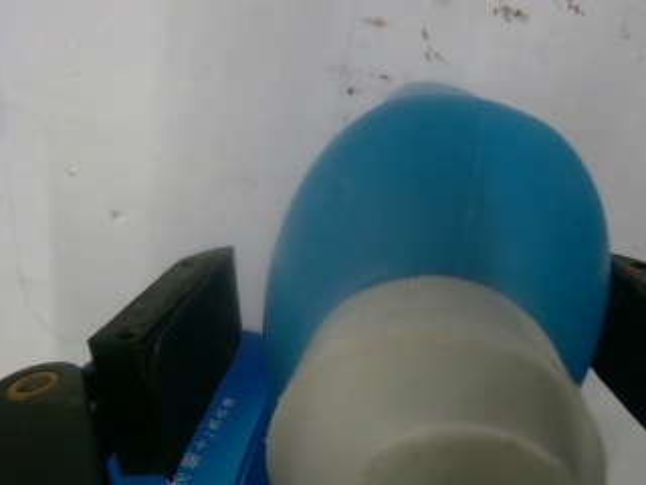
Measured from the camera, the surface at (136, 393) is 6.6 cm away.
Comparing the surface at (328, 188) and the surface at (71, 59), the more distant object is the surface at (71, 59).
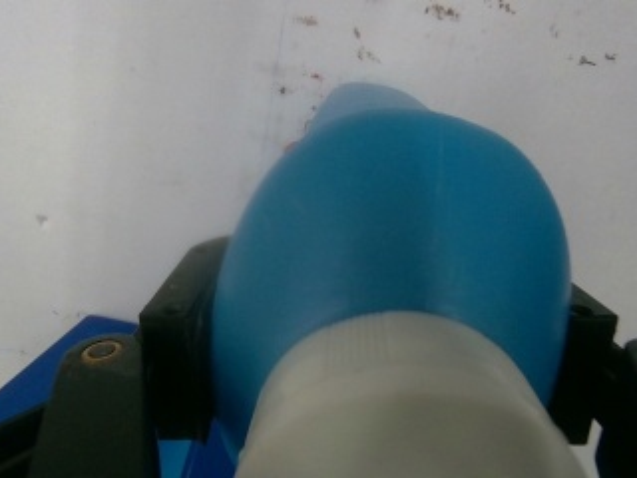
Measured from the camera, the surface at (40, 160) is 22.4 cm away.
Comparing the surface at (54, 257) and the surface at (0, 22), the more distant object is the surface at (54, 257).
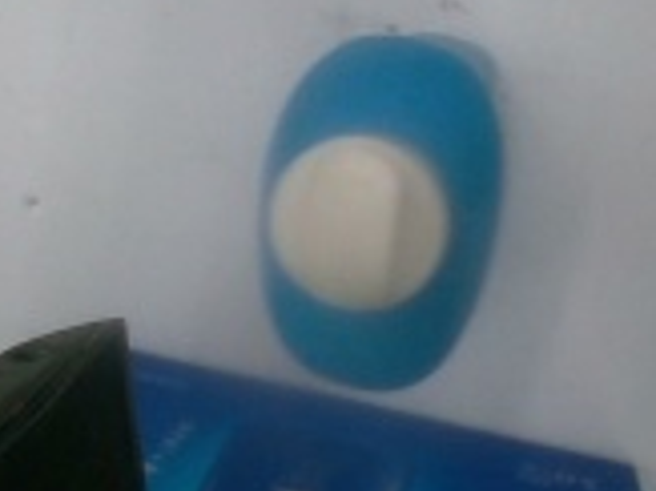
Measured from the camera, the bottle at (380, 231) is 15.8 cm away.
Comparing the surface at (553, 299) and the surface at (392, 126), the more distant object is the surface at (553, 299).
